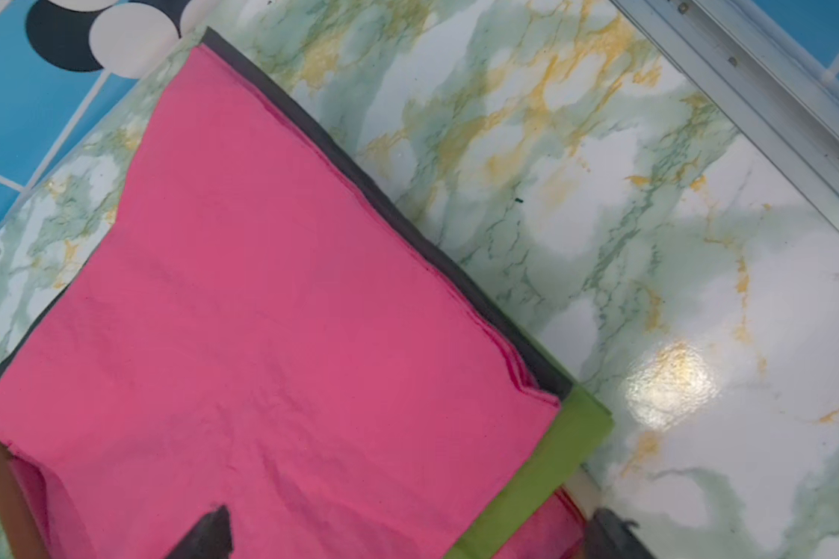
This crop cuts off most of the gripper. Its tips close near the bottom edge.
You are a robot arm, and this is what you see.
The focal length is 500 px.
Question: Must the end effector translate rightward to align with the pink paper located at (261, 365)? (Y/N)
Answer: N

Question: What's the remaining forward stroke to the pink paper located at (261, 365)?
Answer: 10.3 cm

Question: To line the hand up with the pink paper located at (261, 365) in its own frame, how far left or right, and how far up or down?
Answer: left by 5.6 cm, then down by 4.5 cm

